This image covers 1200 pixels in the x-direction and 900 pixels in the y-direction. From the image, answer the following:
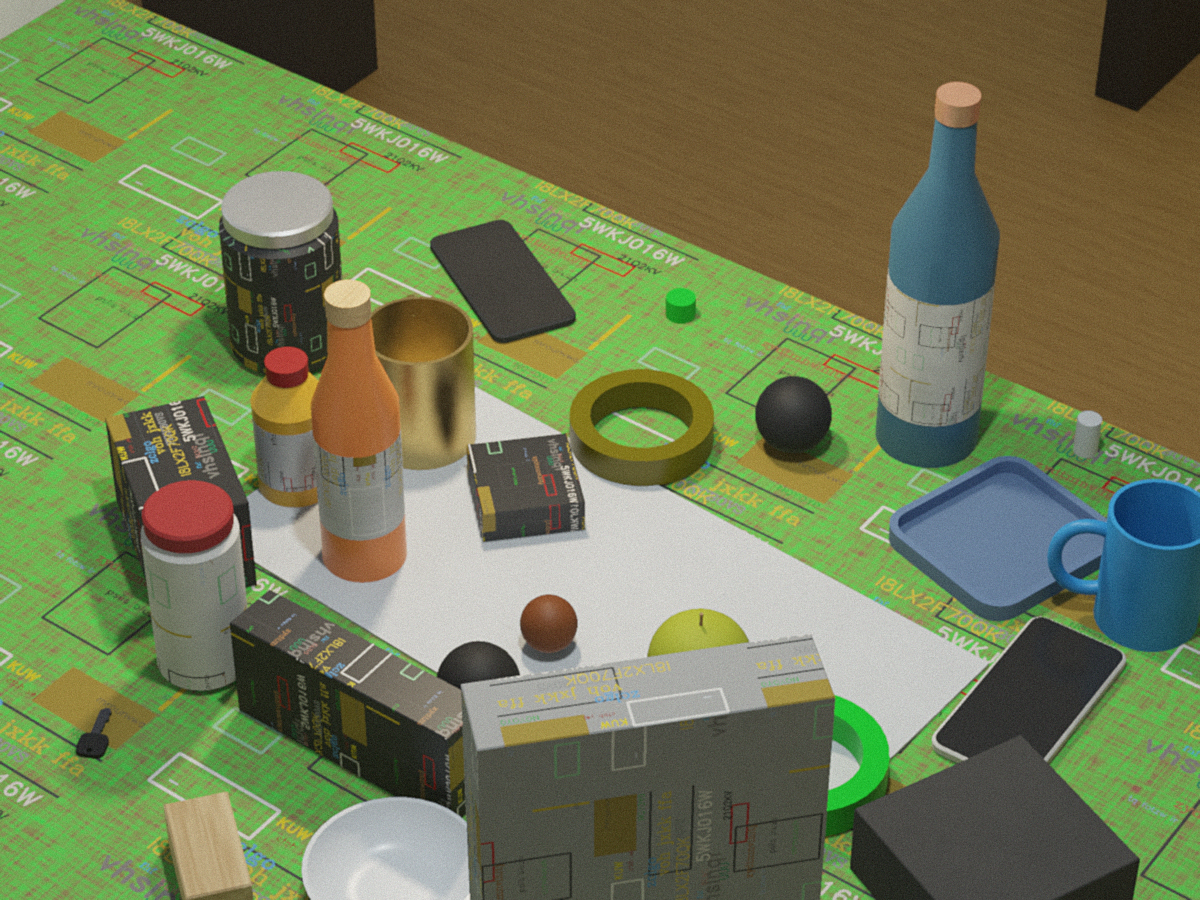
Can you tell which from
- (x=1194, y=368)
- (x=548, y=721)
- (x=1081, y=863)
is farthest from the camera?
(x=1194, y=368)

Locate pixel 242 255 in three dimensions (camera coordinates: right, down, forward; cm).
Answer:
(-26.3, -14.3, 216.5)

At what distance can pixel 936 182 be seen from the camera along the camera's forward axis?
202.5cm

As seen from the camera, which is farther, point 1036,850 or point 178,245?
point 178,245

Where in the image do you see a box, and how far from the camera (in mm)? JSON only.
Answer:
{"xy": [350, 701], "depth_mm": 1878}

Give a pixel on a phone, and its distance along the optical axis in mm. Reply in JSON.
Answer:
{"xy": [1032, 692], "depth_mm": 1969}

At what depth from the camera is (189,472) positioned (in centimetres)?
203.3

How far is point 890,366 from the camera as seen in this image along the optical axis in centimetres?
212.1

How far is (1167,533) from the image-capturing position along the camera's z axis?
202.8cm

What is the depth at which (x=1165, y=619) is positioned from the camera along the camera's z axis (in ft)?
6.534

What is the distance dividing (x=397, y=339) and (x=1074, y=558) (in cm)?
51.7

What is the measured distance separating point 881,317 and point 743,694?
2.176 metres

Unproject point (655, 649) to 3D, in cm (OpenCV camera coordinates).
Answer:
(3.7, 13.1, 193.8)

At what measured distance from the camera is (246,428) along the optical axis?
2191 mm

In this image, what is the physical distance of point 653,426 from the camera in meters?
2.194

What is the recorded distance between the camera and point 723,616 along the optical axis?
1.947m

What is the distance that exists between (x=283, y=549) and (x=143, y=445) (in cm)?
12.4

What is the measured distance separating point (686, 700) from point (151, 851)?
0.456m

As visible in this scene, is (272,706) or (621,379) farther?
(621,379)
